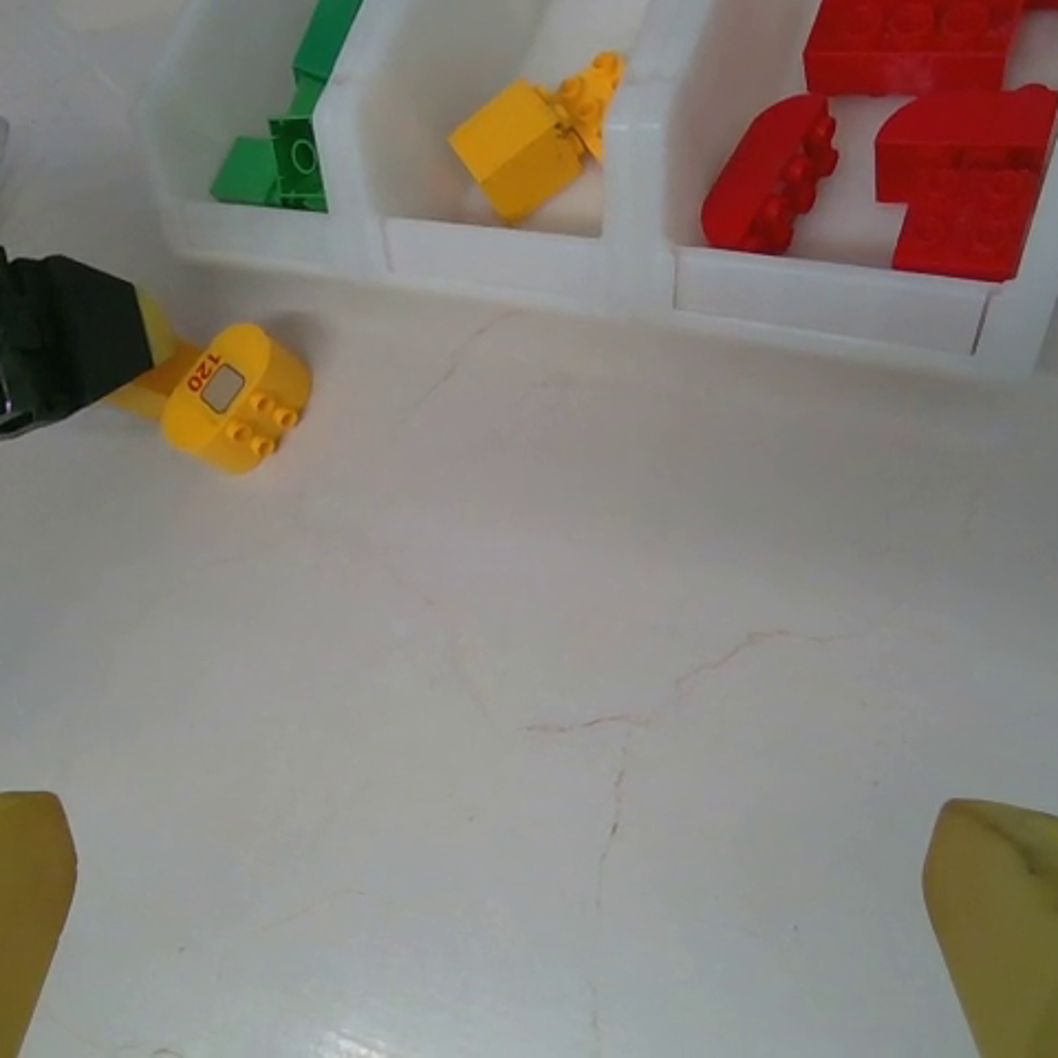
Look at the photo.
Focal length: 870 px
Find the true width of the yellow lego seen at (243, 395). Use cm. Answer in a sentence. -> Edge to edge, the yellow lego seen at (243, 395) spans 4.9 centimeters.
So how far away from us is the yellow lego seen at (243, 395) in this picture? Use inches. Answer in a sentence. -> Seen from the camera, the yellow lego seen at (243, 395) lies at a depth of 14.2 inches.
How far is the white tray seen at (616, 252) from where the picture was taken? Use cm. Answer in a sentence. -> In camera coordinates, the white tray seen at (616, 252) has a depth of 28.2 centimeters.
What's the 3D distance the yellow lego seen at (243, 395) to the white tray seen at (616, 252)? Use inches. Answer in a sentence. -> The 3D distance between the yellow lego seen at (243, 395) and the white tray seen at (616, 252) comes to 6.6 inches.
